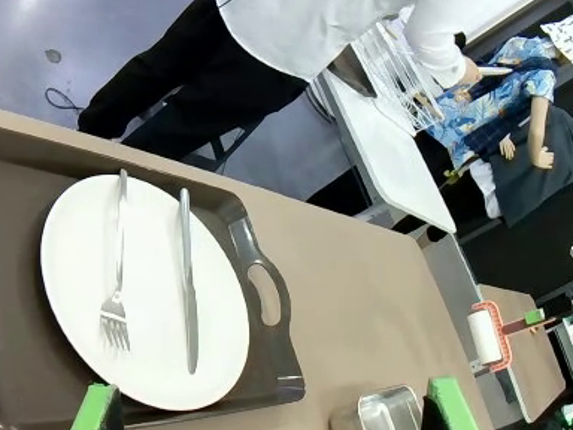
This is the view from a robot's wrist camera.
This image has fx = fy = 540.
Estimate the camera's range to the tray @ (15, 329). I need it in millimetres. Roughly is fine. Don't use digits.

three hundred ninety-seven millimetres

What is the distance between the camera and pixel (197, 299), in millimetres? Roughly is fine. Don't use digits.

five hundred seventy-two millimetres

what is distance of pixel (238, 118) to the camera
I need it in millimetres. Roughly is fine. Don't use digits.

one thousand two hundred fourteen millimetres

How big is the depth gap between pixel (23, 38) and pixel (497, 368), in millimetres? Roughly is fine. Don't use digits.

six hundred thirty-nine millimetres

Hey, which is nearer the camera, pixel (299, 173) or pixel (24, 285)?

pixel (24, 285)

